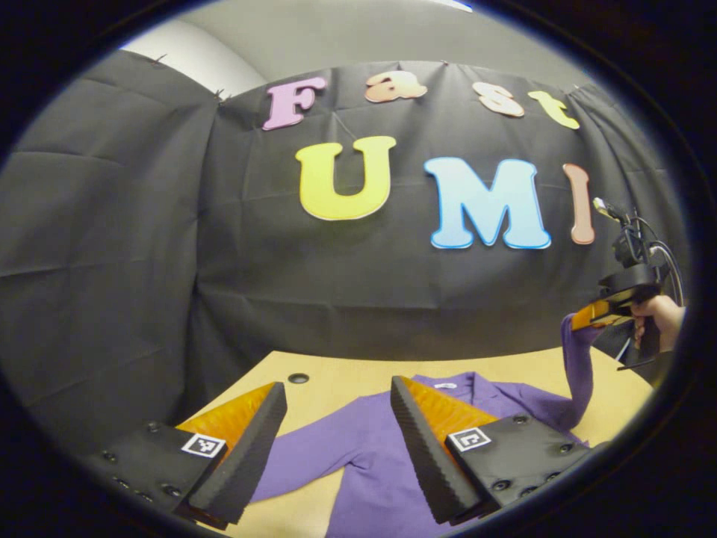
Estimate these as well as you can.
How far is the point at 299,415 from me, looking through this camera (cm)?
about 40.7 centimeters
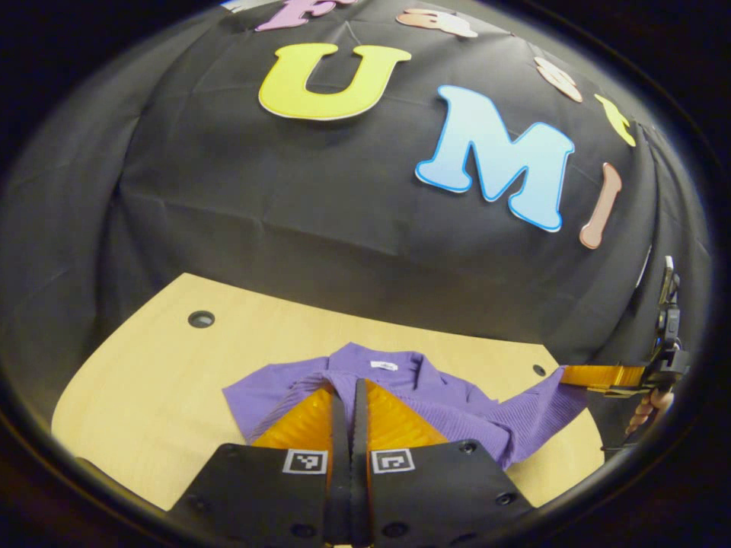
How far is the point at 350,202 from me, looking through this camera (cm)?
about 51.5 centimeters
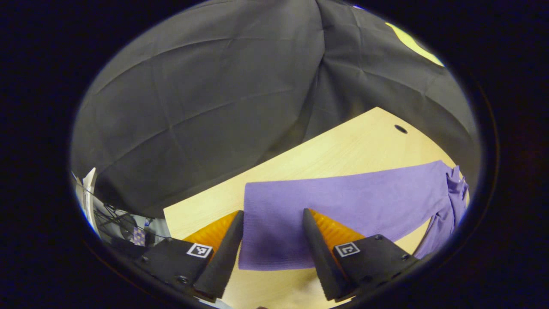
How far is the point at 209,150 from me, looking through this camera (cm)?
about 68.6 centimeters
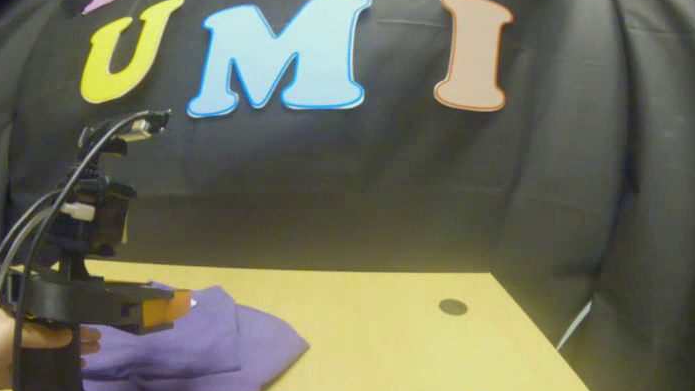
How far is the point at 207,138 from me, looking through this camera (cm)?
about 60.2 centimeters
